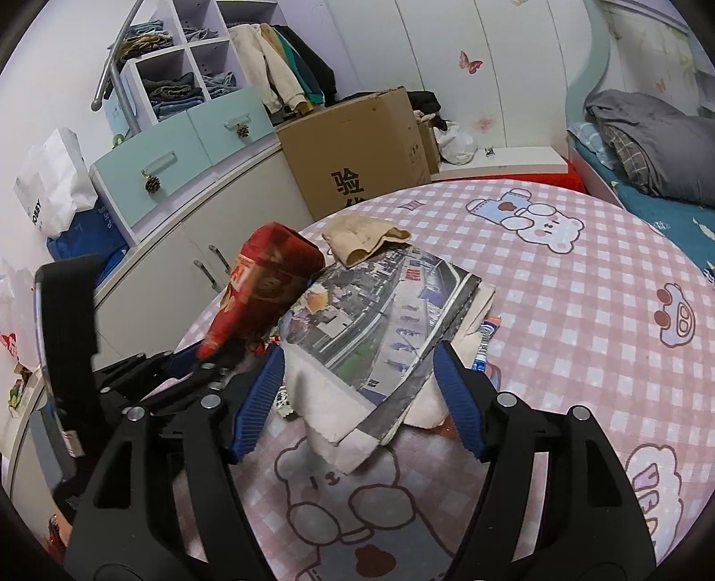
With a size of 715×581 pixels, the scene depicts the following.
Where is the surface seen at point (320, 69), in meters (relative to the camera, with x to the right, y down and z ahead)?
(-0.186, -0.987, 1.048)

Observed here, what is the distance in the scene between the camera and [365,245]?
0.591ft

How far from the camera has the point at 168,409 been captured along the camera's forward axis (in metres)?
0.099

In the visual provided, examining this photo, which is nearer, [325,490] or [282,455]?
[325,490]

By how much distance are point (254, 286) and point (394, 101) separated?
891 mm

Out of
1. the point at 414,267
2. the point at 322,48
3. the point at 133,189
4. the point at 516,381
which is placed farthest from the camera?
the point at 322,48

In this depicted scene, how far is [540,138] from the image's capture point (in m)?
1.111

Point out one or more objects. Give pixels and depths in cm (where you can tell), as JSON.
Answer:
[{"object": "folded newspaper", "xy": [384, 322], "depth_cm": 15.7}, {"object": "grey blanket", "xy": [648, 139]}, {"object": "cardboard box", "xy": [358, 166], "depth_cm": 90.3}, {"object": "pale cloth", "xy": [331, 411], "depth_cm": 12.5}, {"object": "beige crumpled paper", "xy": [362, 237], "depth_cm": 18.5}, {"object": "round pink checked table", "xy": [581, 322], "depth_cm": 13.9}]

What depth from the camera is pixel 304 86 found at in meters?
0.966

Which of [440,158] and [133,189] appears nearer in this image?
[133,189]

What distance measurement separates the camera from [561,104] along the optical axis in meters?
0.923

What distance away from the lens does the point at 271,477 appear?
131mm

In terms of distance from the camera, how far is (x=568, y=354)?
12.9 centimetres

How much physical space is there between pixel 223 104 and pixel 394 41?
3.053ft

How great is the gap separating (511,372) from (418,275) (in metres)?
0.084

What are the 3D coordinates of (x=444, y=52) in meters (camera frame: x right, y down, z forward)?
(0.432, -1.127, 1.001)

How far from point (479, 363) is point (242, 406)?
0.124 meters

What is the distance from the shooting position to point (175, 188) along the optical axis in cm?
69.6
